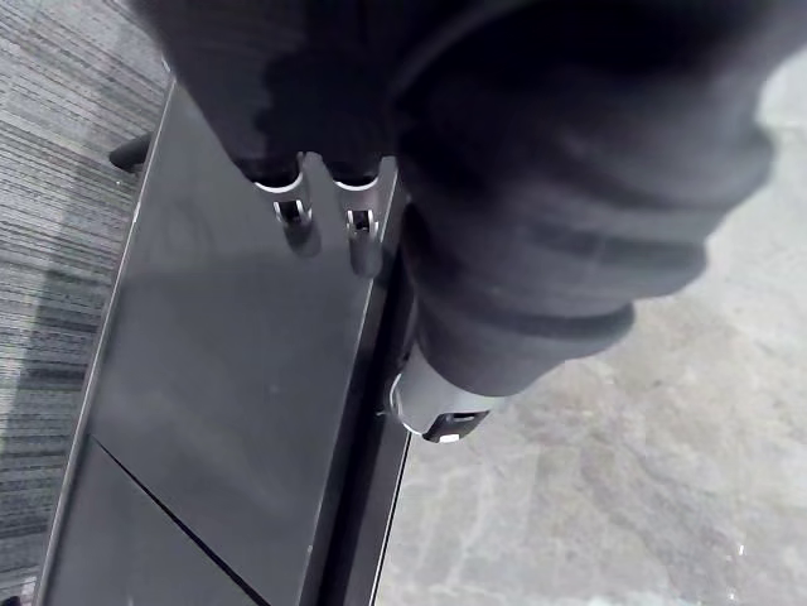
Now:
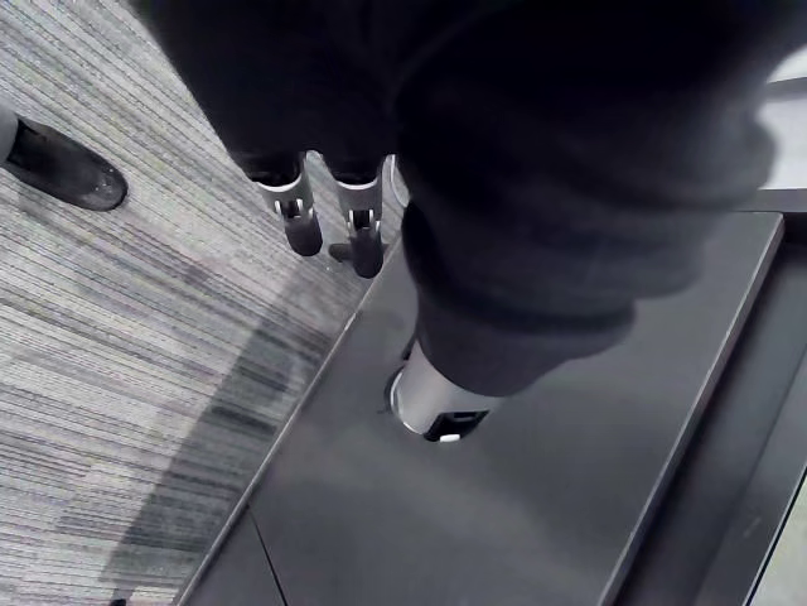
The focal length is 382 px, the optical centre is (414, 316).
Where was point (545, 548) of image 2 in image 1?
[330, 305]
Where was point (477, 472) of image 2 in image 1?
[271, 278]
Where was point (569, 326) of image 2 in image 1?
on the gripper
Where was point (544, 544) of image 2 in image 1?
[328, 303]
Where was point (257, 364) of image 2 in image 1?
[68, 310]
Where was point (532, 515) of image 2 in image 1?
[317, 286]
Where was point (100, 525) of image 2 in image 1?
out of view
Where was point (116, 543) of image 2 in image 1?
out of view
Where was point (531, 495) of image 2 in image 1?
[314, 271]
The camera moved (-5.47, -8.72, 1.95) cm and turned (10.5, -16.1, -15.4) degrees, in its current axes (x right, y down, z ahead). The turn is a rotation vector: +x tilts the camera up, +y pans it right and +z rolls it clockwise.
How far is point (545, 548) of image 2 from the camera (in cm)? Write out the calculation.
In image 1: (330, 305)
Lens distortion: small
Without the rotation = (330, 305) rotated by (-10.5, 16.1, 15.4) degrees = (434, 367)
Disparity in y = 367 - 548 = -181 px
Pixels from centre = 367 - 316 = 51 px
Depth = (focal length × move down - pixels from centre × move ahead) / disparity = (382 × (-8.72) - 51 × 1.95) / (-181) = (-3331.04 - 99.45) / (-181) = -3430.49 / (-181) = 19.0 cm
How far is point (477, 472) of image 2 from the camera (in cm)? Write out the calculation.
In image 1: (271, 278)
Lens distortion: small
Without the rotation = (271, 278) rotated by (-10.5, 16.1, 15.4) degrees = (389, 328)
Disparity in y = 328 - 472 = -144 px
Pixels from centre = 328 - 316 = 12 px
Depth = (focal length × move down - pixels from centre × move ahead) / disparity = (382 × (-8.72) - 12 × 1.95) / (-144) = (-3331.04 - 23.4) / (-144) = -3354.44 / (-144) = 23.3 cm
